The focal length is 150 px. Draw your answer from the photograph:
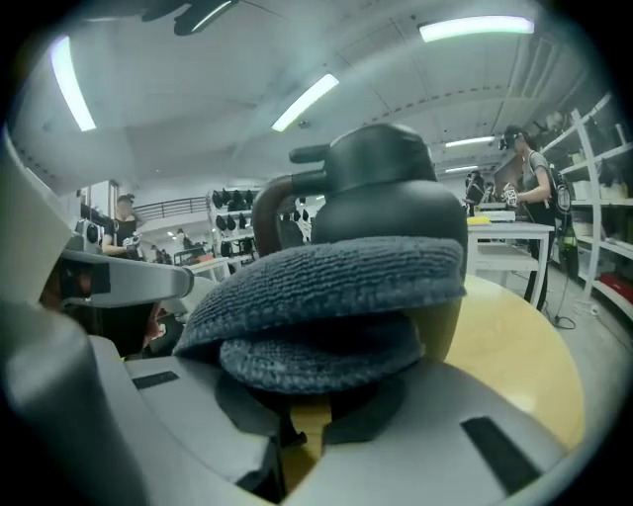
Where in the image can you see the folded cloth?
(326, 287)

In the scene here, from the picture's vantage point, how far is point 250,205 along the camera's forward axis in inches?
102.59

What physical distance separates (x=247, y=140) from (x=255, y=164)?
3.530 ft

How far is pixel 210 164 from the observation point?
8.839ft

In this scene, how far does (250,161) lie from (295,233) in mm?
3157

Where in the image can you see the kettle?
(386, 198)

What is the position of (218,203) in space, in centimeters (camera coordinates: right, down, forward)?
(-159.6, -87.7, 209.0)

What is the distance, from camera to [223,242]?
218.8 cm

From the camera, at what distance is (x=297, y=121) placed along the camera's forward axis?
213.2cm

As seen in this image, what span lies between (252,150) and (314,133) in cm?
138.5

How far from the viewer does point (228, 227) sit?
7.399 ft

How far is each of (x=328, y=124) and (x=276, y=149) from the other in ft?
4.317

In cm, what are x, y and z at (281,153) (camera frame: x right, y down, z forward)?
(-85.5, -252.3, 316.2)

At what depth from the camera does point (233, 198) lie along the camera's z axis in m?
2.308

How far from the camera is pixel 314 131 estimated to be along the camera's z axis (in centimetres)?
255.5

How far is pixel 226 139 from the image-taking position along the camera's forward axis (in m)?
2.127
